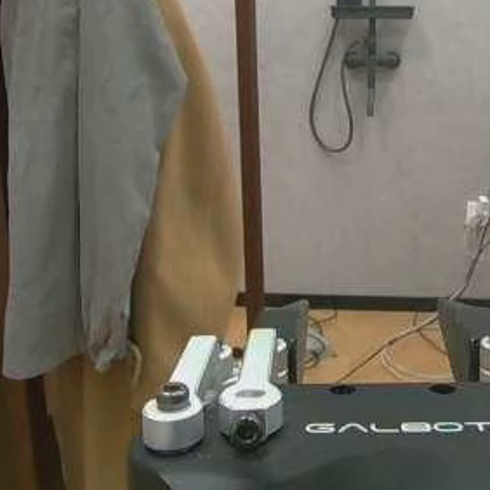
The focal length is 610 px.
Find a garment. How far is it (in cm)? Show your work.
Location: (92, 72)
Opposite edges: (8, 93), (183, 75)
Size in pixels = sqrt((183 - 8)^2 + (93 - 75)^2) = 176 px
True size ≈ 19.2 cm
Distance = focal length * true size / size in pixels = 610 * 19.2 / 176 = 66.5 cm
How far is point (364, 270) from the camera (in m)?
2.101
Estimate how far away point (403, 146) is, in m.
2.005
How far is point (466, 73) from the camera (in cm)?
194.6
